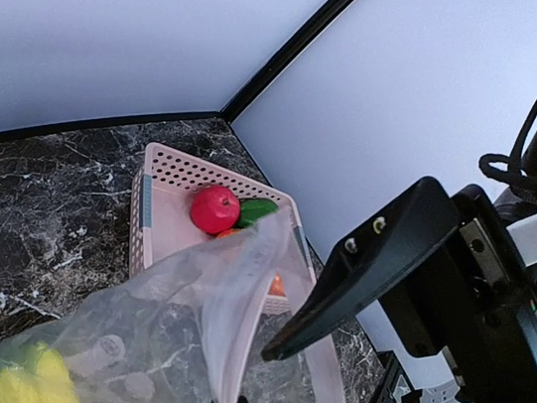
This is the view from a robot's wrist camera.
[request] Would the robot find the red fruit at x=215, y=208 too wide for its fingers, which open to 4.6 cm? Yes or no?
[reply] Yes
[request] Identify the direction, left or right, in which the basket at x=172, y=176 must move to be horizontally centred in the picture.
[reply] Right
